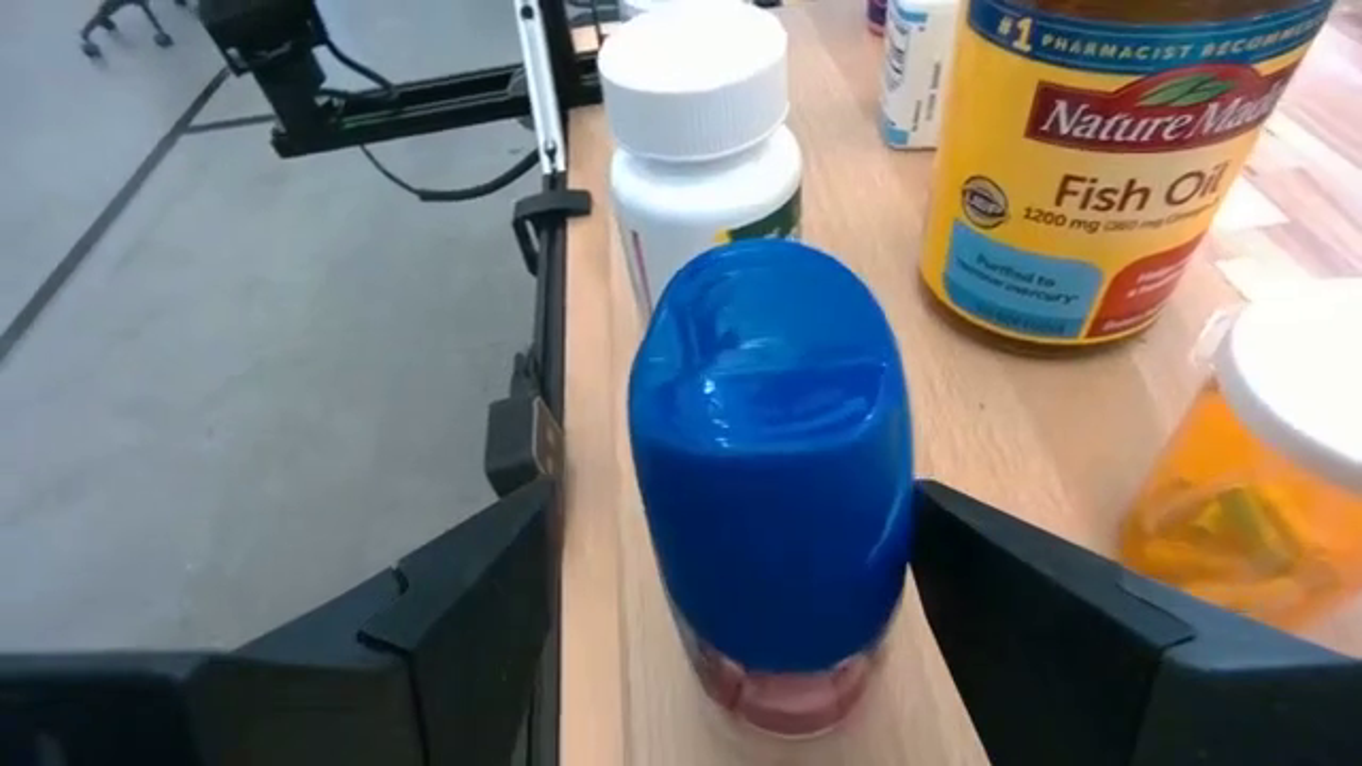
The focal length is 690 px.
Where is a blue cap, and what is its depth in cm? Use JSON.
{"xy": [769, 390], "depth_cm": 8.3}
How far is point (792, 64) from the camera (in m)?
0.339
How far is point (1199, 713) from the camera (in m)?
0.054
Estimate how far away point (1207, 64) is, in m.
0.136
